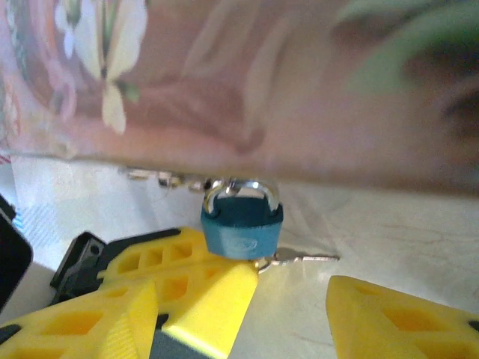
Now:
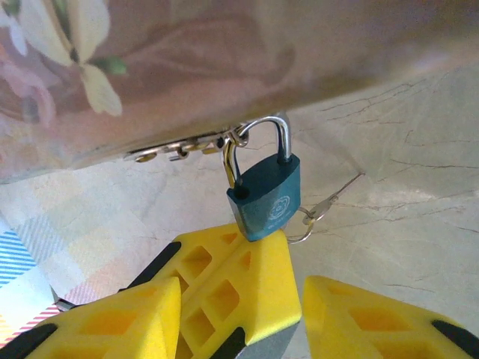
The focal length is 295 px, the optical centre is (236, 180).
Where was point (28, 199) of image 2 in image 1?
[45, 186]
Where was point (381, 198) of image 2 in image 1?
hidden
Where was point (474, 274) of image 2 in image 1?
out of view
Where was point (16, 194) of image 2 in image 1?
[36, 178]
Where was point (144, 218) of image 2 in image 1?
hidden
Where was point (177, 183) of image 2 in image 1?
hidden
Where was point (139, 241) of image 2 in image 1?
hidden
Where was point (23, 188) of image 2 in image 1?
[45, 175]
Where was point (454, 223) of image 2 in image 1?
out of view
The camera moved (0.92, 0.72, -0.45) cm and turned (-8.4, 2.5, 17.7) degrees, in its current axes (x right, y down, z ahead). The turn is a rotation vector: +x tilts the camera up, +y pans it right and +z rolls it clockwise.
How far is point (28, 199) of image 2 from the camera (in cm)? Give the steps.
Same point in image 1: (45, 186)
Lens distortion: small
With the camera's turn undone = (45, 186) rotated by (8.4, -2.5, -17.7) degrees = (32, 204)
Shift in y = 204 - 199 = 5 px, too small to triangulate
Depth by eye ~ 37.5 cm
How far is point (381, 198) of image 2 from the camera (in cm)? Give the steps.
Same point in image 1: hidden, so can't triangulate
Depth by eye ~ 11.6 cm
